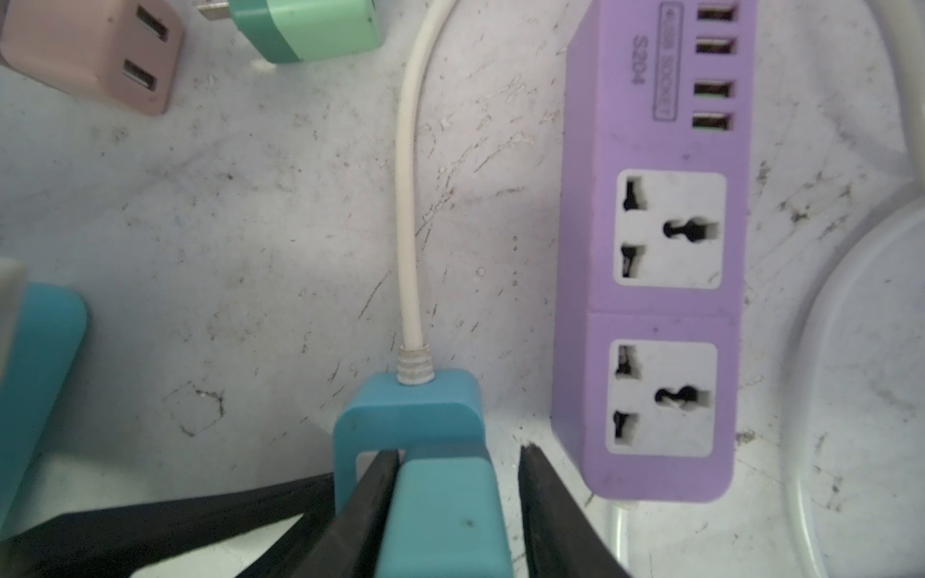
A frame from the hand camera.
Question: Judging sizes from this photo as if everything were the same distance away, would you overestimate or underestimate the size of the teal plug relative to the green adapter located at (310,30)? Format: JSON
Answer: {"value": "overestimate"}

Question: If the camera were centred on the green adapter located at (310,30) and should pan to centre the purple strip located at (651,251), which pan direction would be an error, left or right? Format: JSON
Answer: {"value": "left"}

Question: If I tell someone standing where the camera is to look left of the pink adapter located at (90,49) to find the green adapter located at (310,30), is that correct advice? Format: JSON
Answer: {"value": "no"}

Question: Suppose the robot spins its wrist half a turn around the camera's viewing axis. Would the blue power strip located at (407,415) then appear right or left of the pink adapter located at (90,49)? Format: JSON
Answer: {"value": "left"}

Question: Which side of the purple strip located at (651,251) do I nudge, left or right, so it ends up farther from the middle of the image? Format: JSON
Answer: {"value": "left"}

